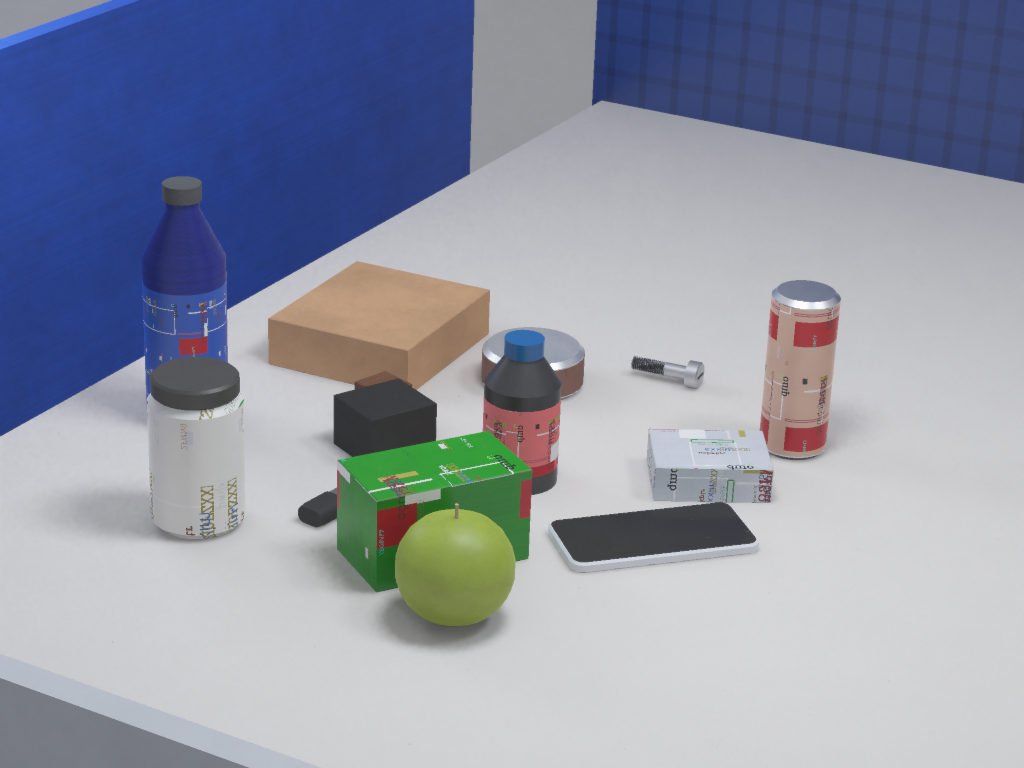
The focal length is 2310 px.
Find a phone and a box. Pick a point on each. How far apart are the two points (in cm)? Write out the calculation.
Phone: at (652, 537), depth: about 166.7 cm
Box: at (378, 325), depth: about 191.5 cm
Gap in the image plane: about 26.5 cm
Depth gap = 191.5 - 166.7 = 24.8 cm
Distance = sqrt(gap in the image plane^2 + depth gap^2) = sqrt(26.5^2 + 24.8^2) = 36.3 cm
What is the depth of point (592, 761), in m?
1.419
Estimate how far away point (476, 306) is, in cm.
197.6
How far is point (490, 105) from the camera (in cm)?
558.8
